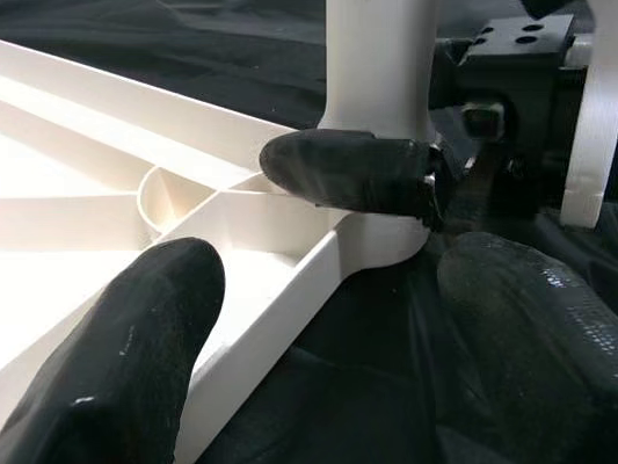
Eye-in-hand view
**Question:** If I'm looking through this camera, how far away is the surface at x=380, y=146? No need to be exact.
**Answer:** about 5 inches

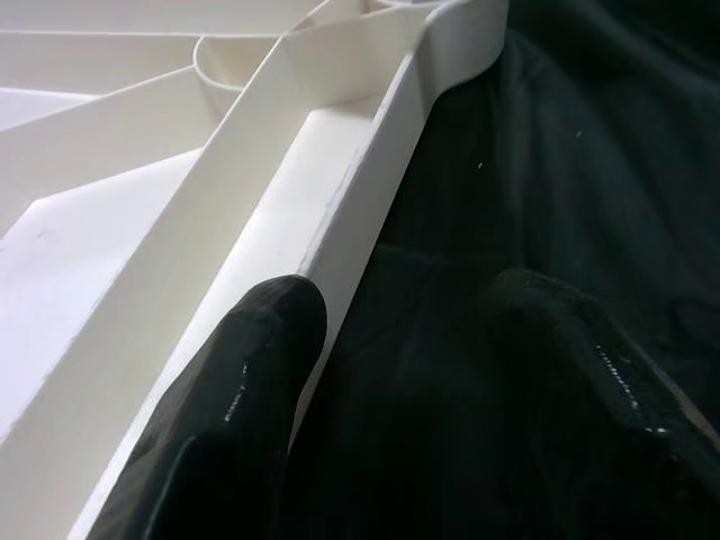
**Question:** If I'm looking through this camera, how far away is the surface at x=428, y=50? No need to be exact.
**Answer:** about 7 inches

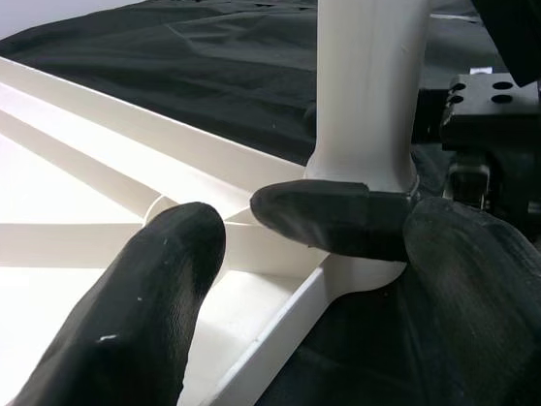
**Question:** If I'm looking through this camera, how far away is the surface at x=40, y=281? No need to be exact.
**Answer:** about 8 inches

